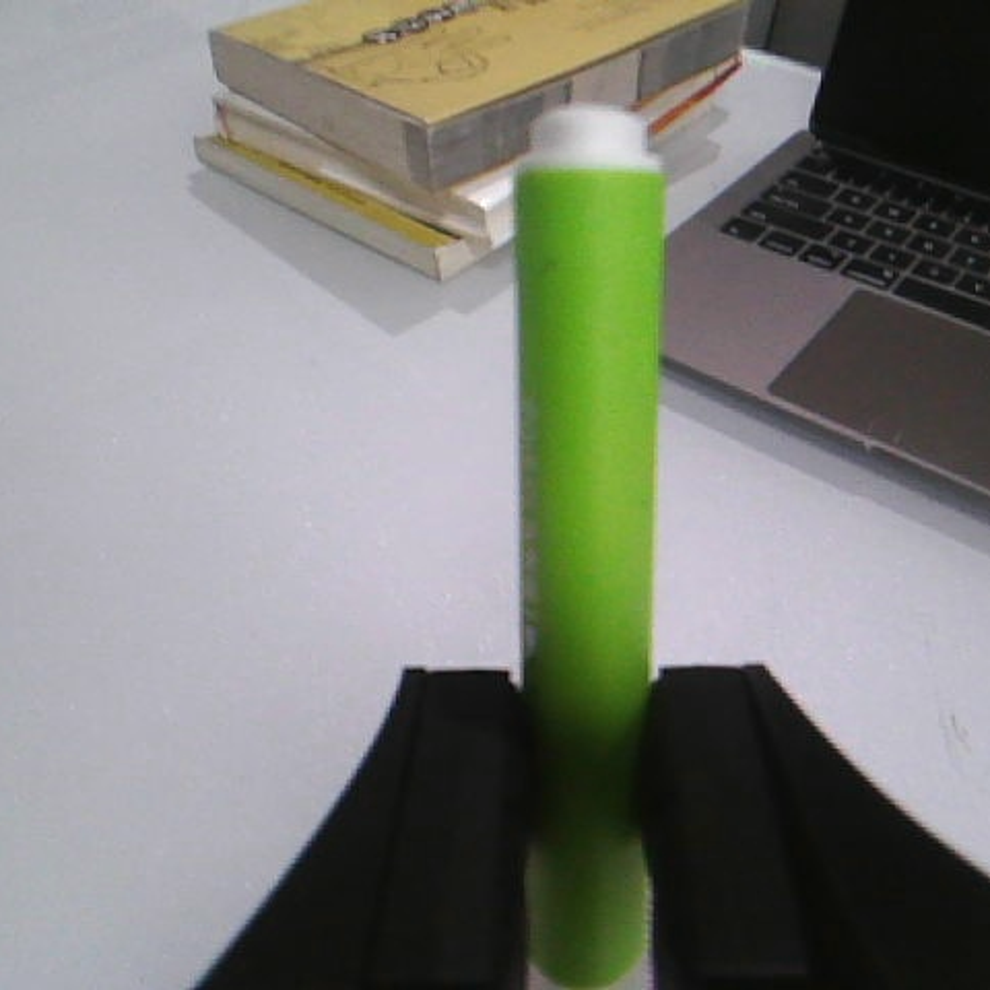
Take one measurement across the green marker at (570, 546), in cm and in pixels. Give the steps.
Physical size ≈ 1.3 cm
Endpoints: (522, 546), (652, 546)
Size in the image = 652 - 522 = 130 px
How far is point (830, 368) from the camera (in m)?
0.38
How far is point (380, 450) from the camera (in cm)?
34.9
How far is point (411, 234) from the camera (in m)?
0.42
